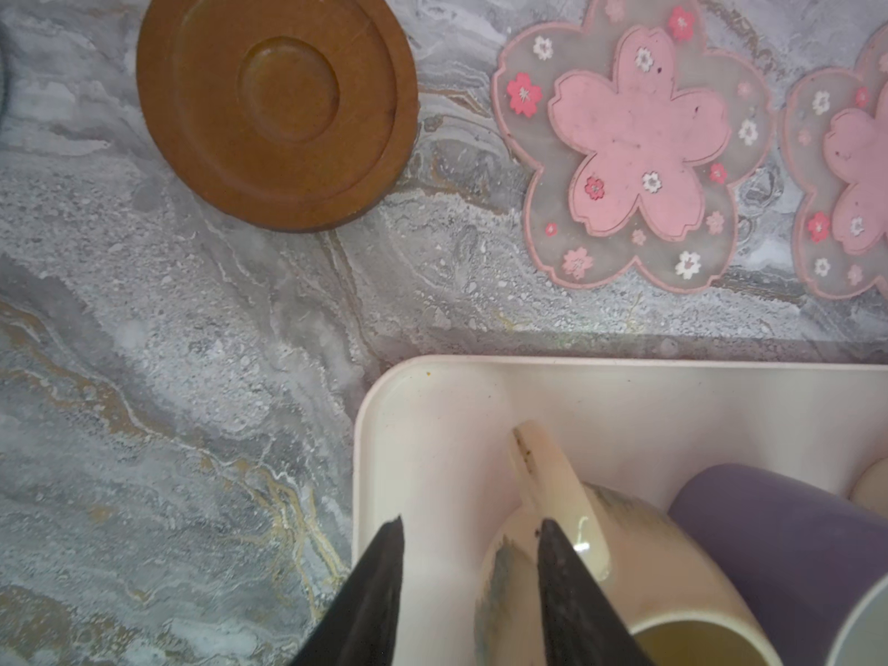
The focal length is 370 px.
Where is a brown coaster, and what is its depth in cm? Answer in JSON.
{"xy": [276, 109], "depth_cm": 15.9}
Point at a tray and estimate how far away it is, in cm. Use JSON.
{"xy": [691, 403], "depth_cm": 20.5}
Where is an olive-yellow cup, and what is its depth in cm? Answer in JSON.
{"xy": [662, 588], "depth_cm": 11.3}
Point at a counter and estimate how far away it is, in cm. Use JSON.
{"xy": [172, 403], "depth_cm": 16.6}
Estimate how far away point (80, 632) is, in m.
0.166
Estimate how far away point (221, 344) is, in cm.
16.8
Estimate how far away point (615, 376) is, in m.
0.196
